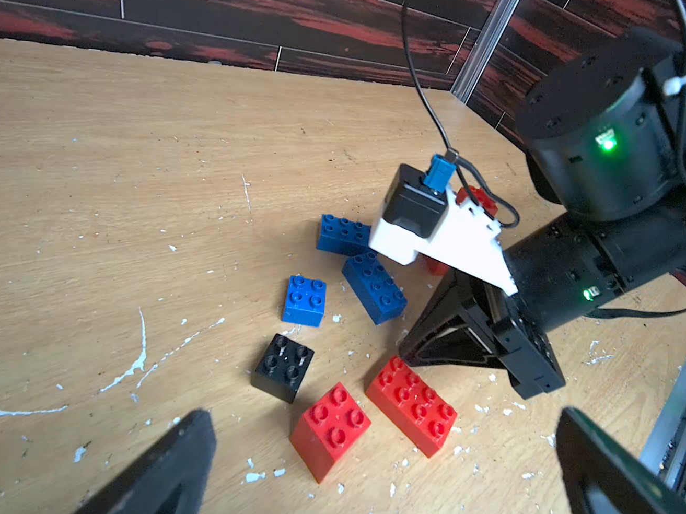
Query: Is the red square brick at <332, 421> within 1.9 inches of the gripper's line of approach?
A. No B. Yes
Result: A
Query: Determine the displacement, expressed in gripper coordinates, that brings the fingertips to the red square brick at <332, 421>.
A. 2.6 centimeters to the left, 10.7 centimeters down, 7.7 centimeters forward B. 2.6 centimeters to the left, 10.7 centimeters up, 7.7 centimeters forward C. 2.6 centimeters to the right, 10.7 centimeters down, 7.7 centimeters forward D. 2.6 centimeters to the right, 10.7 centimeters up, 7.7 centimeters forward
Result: A
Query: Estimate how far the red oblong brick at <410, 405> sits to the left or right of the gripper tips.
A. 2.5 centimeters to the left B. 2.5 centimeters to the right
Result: B
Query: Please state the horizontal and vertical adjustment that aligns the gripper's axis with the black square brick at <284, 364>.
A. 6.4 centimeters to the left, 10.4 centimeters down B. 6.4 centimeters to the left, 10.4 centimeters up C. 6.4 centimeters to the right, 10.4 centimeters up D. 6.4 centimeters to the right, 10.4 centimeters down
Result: A
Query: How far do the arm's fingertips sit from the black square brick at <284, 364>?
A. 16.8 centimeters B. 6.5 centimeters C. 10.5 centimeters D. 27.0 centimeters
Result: A
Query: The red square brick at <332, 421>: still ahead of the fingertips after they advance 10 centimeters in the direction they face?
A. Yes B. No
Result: B
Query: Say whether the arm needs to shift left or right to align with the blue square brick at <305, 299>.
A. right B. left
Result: B
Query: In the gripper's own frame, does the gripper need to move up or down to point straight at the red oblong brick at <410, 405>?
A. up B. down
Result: B
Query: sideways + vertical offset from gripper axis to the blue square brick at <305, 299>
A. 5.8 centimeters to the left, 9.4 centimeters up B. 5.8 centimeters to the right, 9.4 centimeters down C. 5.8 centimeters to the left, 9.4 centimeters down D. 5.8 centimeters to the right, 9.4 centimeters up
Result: C
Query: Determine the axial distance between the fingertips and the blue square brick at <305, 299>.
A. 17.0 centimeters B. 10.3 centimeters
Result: A
